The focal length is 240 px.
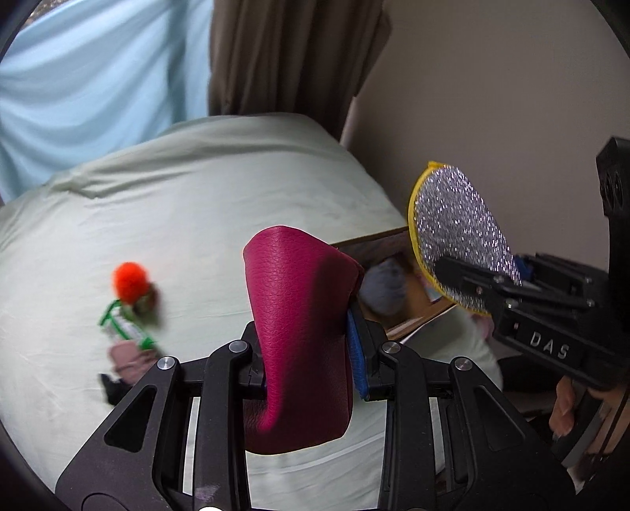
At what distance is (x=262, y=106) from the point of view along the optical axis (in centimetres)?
68.5

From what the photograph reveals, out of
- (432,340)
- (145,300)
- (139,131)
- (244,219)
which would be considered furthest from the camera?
(139,131)

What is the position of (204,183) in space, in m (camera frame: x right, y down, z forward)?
(-0.250, -0.150, 0.505)

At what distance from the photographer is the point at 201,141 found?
53.7 centimetres

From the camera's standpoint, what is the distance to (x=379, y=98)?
66.5 centimetres

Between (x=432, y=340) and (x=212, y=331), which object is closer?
(x=212, y=331)

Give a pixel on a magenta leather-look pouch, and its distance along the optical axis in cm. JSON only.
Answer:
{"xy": [299, 315], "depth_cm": 8.5}

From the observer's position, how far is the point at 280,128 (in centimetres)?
63.0

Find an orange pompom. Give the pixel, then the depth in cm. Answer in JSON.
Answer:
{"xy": [130, 277], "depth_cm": 30.5}

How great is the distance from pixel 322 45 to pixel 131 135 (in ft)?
2.52

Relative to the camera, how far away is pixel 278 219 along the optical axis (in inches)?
19.33

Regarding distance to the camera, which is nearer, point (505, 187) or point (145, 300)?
point (145, 300)

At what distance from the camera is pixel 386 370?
72mm

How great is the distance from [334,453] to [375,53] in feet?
3.33

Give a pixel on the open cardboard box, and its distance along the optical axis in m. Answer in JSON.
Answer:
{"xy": [418, 296], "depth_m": 0.438}

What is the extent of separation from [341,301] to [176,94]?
94.6 cm

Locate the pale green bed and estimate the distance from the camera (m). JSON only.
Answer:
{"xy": [197, 204], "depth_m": 0.472}

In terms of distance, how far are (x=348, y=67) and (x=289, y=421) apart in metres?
0.91

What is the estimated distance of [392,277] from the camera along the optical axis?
37.6 cm

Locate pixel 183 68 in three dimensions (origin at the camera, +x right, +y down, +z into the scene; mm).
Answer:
(-451, -628, 572)

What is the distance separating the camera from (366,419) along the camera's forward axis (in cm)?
30.4
